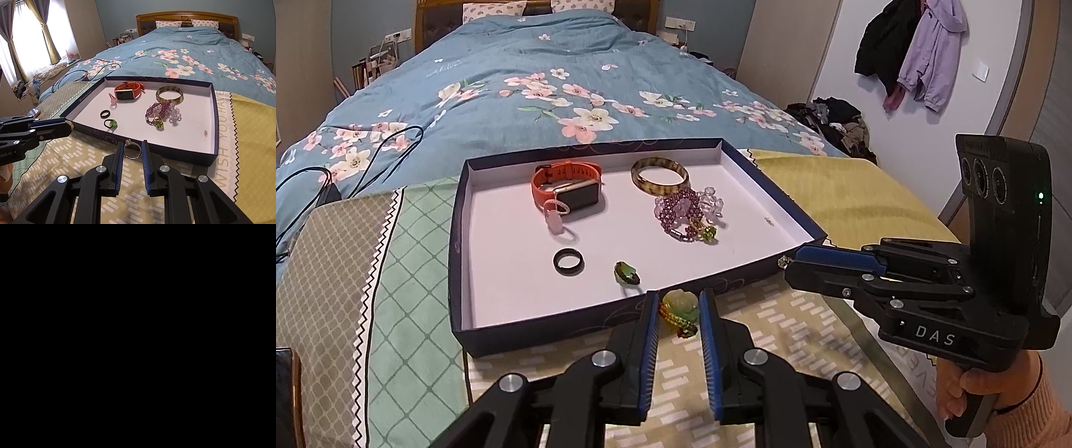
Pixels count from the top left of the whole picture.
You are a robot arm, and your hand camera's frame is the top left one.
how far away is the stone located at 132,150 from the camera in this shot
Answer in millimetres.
Approximately 193mm.
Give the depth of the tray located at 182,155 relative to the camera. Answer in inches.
I'd say 6in.
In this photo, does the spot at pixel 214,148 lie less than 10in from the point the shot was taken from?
yep
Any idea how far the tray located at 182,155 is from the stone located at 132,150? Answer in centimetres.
Roughly 8cm in a straight line.
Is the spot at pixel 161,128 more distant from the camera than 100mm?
yep
